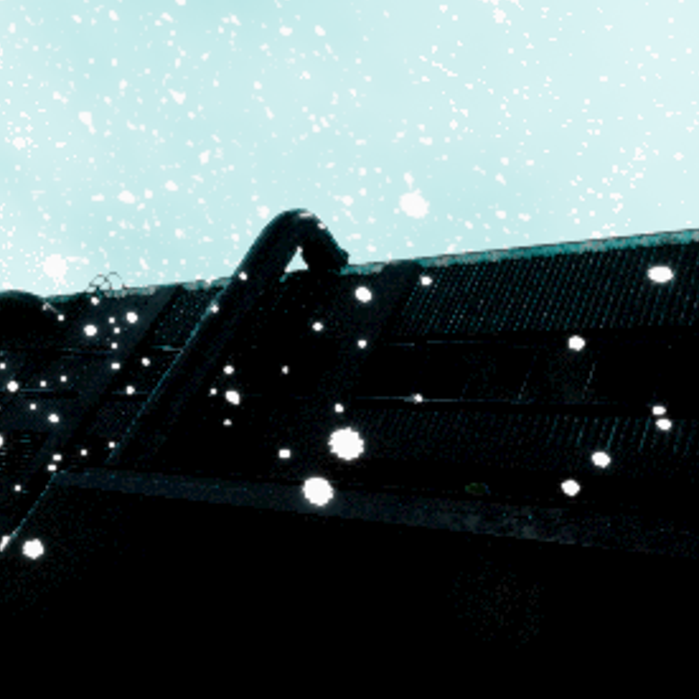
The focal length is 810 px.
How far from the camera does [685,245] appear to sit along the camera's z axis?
1610cm

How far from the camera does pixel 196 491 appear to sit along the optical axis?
5003 millimetres

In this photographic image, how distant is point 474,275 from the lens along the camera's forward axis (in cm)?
1826

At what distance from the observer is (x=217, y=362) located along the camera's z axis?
1773 centimetres

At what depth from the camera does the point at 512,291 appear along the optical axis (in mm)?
17325

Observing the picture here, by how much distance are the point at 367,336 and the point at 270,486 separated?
13.3 m

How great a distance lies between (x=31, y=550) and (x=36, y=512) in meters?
0.93

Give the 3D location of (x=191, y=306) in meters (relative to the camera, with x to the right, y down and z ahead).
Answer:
(-4.53, -1.12, 23.02)

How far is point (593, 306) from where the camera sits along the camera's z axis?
628 inches

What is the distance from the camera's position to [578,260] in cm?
1712

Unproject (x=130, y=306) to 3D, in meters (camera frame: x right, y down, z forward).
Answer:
(-6.77, -1.22, 24.77)

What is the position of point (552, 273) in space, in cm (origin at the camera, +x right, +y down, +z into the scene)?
(406, -143, 1717)

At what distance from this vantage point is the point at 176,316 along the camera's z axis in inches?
906

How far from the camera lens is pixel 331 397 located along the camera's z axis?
17.0m
